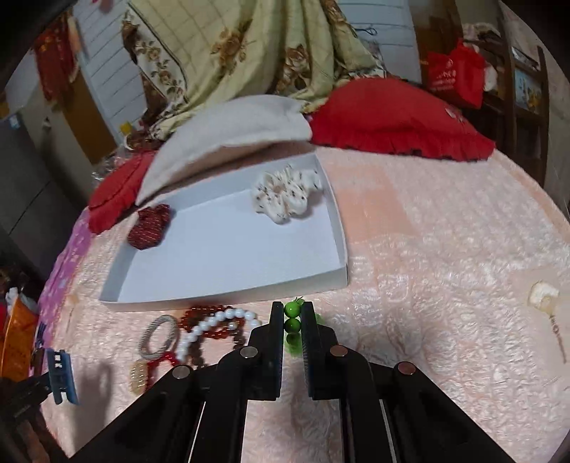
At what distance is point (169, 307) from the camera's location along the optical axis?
21.6 centimetres

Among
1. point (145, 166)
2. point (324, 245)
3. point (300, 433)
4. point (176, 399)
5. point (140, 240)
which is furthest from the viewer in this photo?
point (145, 166)

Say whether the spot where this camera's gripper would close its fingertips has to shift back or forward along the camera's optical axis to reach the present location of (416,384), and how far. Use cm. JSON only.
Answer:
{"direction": "back", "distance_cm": 7.7}

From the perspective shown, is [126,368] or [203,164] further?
[203,164]

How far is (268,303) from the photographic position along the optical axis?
0.202 meters

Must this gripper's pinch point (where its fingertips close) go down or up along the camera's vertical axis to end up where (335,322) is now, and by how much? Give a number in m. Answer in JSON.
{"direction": "down", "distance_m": 0.021}

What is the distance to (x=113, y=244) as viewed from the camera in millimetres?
380

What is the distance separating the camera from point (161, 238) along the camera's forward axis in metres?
0.323

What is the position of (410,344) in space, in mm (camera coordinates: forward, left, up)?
(143, -97, -72)

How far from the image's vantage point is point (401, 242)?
0.204 meters

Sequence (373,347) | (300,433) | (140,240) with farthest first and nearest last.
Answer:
(140,240), (373,347), (300,433)

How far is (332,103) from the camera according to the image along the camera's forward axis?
1.290ft

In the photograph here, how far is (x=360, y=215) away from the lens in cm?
24.2

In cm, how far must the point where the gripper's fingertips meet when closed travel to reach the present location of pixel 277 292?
6.4

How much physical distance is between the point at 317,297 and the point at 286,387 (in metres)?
0.083

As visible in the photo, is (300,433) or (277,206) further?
(277,206)

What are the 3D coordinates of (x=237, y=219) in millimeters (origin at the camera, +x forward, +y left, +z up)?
(295, 68, 47)

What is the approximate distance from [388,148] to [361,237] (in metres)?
0.205

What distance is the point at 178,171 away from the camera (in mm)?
389

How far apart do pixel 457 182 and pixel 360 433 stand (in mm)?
339

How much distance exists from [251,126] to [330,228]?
0.802 ft

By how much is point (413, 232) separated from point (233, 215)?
234mm

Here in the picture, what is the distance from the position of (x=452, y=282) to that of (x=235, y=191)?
0.324 m

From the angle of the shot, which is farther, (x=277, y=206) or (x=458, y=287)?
(x=277, y=206)

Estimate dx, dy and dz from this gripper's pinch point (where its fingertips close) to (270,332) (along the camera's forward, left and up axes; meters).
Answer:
(-0.038, 0.008, 0.002)

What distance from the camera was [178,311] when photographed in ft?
0.719

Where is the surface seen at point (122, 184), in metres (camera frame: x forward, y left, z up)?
(0.429, 0.423, 0.176)
